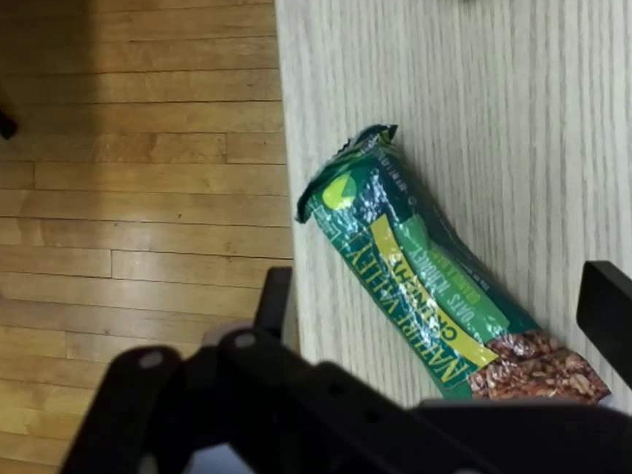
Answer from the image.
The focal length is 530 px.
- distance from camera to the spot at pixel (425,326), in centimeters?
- Around 20.0 centimeters
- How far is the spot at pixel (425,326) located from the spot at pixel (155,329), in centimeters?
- Around 87.0 centimeters
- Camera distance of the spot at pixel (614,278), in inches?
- Around 5.6 inches
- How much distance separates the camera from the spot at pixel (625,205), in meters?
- Around 0.206 meters
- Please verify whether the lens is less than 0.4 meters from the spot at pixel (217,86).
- Nope
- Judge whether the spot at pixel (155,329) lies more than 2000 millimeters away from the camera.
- Nope
